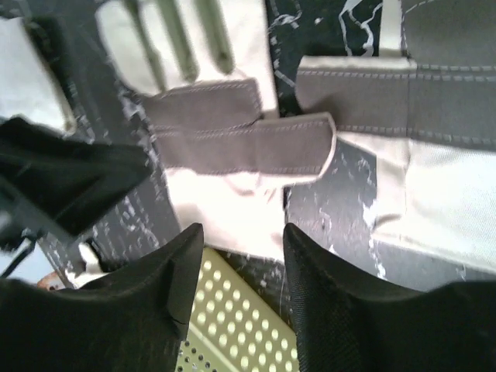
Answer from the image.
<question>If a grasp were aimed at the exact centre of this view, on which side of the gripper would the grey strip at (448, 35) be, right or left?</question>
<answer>Right</answer>
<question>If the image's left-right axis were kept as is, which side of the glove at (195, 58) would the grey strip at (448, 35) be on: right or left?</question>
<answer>Right</answer>
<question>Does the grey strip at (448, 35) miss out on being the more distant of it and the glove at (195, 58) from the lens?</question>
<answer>Yes</answer>
